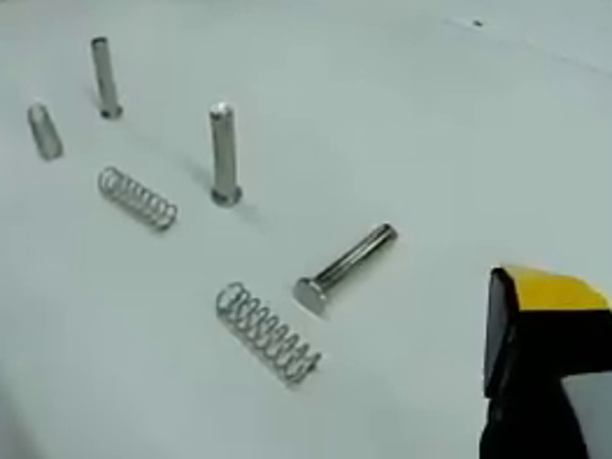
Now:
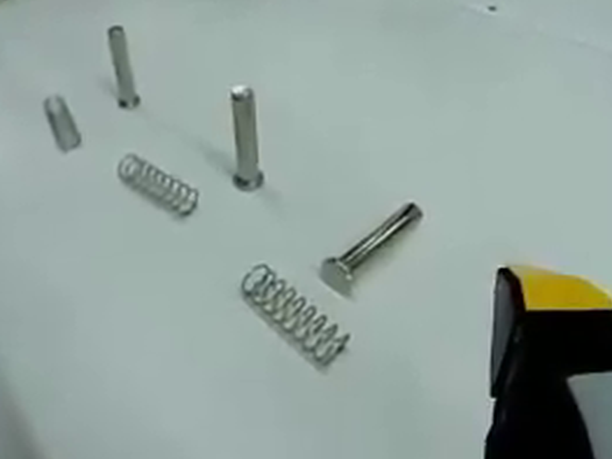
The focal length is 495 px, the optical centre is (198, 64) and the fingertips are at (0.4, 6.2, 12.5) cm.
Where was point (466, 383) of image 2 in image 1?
[438, 402]
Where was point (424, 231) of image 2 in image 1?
[400, 251]
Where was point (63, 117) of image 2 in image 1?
[46, 126]
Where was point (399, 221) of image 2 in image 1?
[375, 240]
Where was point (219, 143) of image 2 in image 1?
[199, 158]
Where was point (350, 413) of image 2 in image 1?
[326, 430]
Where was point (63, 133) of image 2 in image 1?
[46, 142]
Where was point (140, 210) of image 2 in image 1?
[120, 223]
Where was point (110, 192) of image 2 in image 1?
[90, 203]
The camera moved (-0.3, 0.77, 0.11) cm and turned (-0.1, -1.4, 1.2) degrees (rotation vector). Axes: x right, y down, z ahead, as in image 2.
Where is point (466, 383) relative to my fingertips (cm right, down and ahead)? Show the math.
Same point in image 1: (438, 402)
Lens distortion: too large to triangulate
Depth by eye ≈ 13.4 cm
Right of the camera ≈ 9.9 cm
Down from the camera ≈ 11.7 cm
Offset = (right, down, depth) − fingertips = (9.9, 11.7, 13.4) − (0.4, 6.2, 12.5) = (9.5, 5.5, 0.9) cm
Is that point where the fingertips would close? no
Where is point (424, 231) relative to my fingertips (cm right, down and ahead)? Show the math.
Same point in image 1: (400, 251)
Lens distortion: noticeable, but triangulation still works here
Corrected for the turn = (400, 251) rotated by (0.1, 1.4, -1.2) degrees = (418, 248)
Disparity in y = 248 − 231 = 17 px
Pixels from centre = 248 − 64 = 184 px
Depth = (focal length × move down − pixels from centre × move ahead) ÷ disparity = (495 × 0.77 − 184 × 0.11) ÷ 17 = (381.15 − 20.24) ÷ 17 = 360.91 ÷ 17 = 21.2 cm
Right of the camera ≈ 10.9 cm
Down from the camera ≈ 8.1 cm
Offset = (right, down, depth) − fingertips = (10.9, 8.1, 21.2) − (0.4, 6.2, 12.5) = (10.5, 1.9, 8.7) cm
Is that point where the fingertips would close? no
